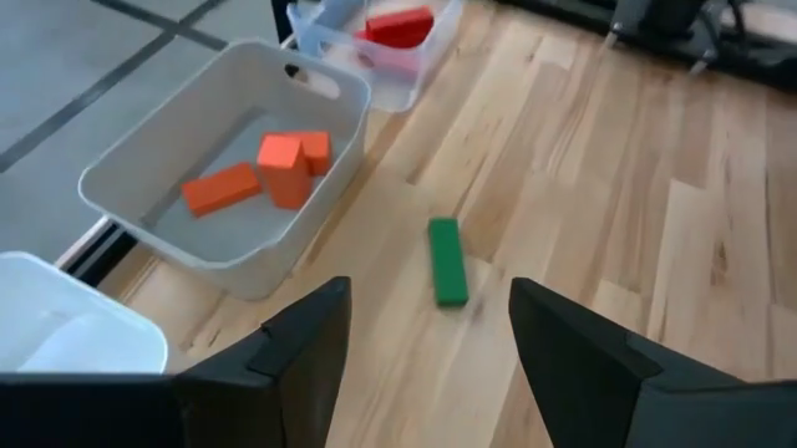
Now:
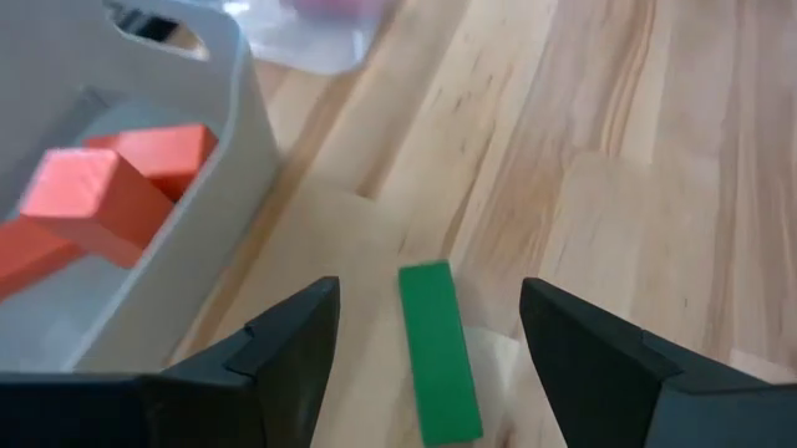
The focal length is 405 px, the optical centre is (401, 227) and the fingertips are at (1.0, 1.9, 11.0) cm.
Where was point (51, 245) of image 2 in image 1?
[251, 183]
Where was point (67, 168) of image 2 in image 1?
[277, 143]
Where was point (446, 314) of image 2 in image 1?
[454, 243]
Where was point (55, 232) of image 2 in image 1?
[258, 176]
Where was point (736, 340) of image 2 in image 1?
[603, 275]
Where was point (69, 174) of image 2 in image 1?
[278, 146]
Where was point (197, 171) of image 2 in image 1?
[329, 158]
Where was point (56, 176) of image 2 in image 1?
[272, 146]
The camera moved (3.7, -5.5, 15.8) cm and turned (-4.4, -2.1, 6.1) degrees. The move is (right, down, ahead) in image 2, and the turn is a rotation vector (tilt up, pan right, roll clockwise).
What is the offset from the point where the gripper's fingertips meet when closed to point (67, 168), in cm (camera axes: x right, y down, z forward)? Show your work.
In image 1: (277, 143)
Lens distortion: small
With the camera's turn undone = (277, 143) rotated by (4.4, 2.1, -6.1) degrees = (281, 124)
Parallax in x = 281 - 67 = 214 px
Pixels from centre = 281 - 401 = -120 px
Depth = (focal length * move right - pixels from centre * move ahead) / parallax = (405 * 3.7 - (-120) * 15.8) / 214 = (1498.5 - (-1896)) / 214 = 3394.5 / 214 = 15.9 cm
Right of the camera ~ -13.3 cm
Down from the camera ~ -2.3 cm
From the fingertips = (right, down, depth) - fingertips = (-13.3, -2.3, 15.9) - (1.0, 1.9, 11.0) = (-14.3, -4.2, 4.9) cm
Between the fingers? no
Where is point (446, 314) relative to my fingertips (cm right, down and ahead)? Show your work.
In image 1: (454, 243)
Lens distortion: small
With the camera's turn undone = (454, 243) rotated by (4.4, 2.1, -6.1) degrees = (469, 205)
Parallax in y = 205 - 314 = -109 px
Pixels from centre = 205 - 227 = -22 px
Depth = (focal length * move down - pixels from centre * move ahead) / parallax = (405 * (-5.5) - (-22) * 15.8) / (-109) = (-2227.5 - (-347.6)) / (-109) = -1879.9 / (-109) = 17.2 cm
Right of the camera = (x - centre x) * depth / focal length = (446 - 401) * 17.2 / 405 = 1.9 cm
Down from the camera = (y - centre y) * depth / focal length = (314 - 227) * 17.2 / 405 = 3.7 cm
From the fingertips = (right, down, depth) - fingertips = (1.9, 3.7, 17.2) - (1.0, 1.9, 11.0) = (0.9, 1.8, 6.2) cm
Between the fingers? no
